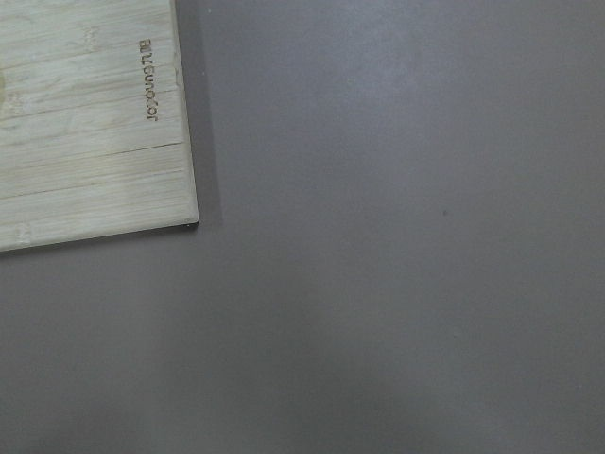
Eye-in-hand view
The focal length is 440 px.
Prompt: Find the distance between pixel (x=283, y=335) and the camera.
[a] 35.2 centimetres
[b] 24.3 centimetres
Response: a

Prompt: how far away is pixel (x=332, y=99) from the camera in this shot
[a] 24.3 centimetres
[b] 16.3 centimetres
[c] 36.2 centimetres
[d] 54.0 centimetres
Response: c

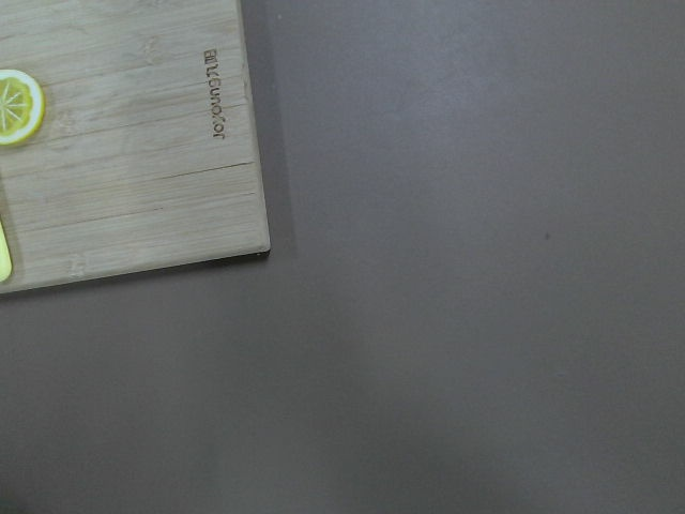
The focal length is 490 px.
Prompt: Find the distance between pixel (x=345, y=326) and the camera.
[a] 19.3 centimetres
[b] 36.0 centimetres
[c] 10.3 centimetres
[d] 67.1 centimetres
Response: b

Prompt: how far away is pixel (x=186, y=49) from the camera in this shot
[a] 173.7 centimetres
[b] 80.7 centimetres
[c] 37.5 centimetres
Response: c

